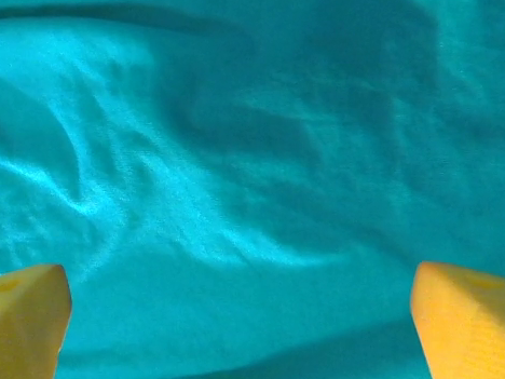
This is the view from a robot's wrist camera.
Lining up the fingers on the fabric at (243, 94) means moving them 0.2 cm right and 1.3 cm up.
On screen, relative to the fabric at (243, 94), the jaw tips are lower.
